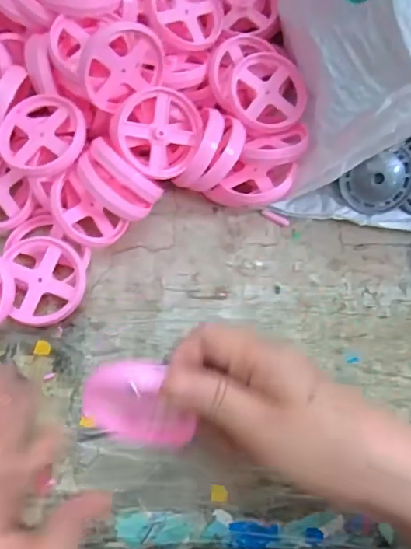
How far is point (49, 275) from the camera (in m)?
0.356
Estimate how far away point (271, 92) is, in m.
0.385
